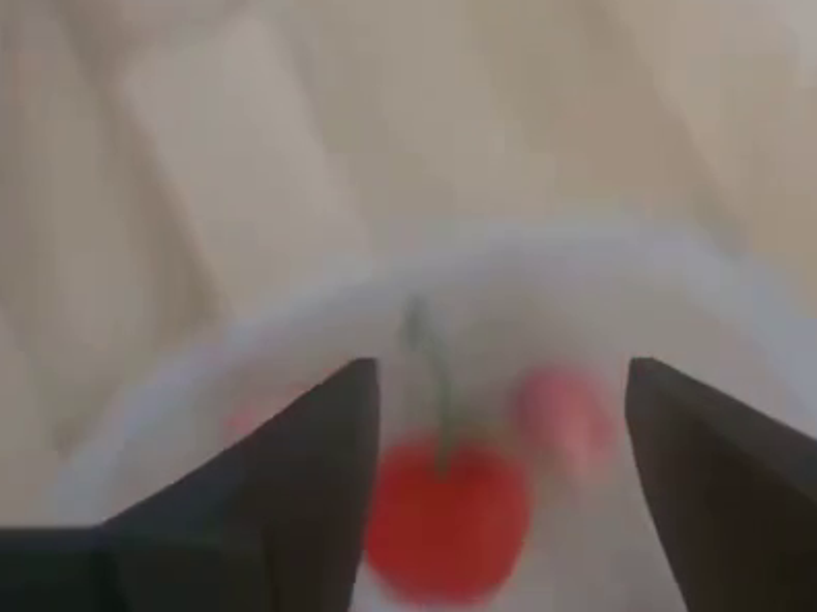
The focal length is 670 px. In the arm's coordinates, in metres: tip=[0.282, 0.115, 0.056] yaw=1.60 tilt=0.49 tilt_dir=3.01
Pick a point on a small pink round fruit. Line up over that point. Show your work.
Small pink round fruit: at (563, 418)
Spot straight below the gripper: (462, 366)
Error right in the picture ≈ 0.028 m
Error up in the picture ≈ -0.014 m
Picture right, in the arm's axes = (cos(yaw), sin(yaw)) = (cos(1.60), sin(1.60)) = (-0.029, 1.000)
Picture up, in the arm's axes = (-sin(yaw), cos(yaw)) = (-1.000, -0.029)
Move = error right × picture right + error up × picture up = 0.028 × (-0.029, 1.000) + (-0.014) × (-1.000, -0.029) = (0.013, 0.028) m
Goal = tip + move = (0.282, 0.115) + (0.013, 0.028) = (0.295, 0.143) m
Length of the move = √(0.013² + 0.028²) = 0.031 m
Lined up before the move (within 0.02 m)? 0.031 ≥ 0.02, so no
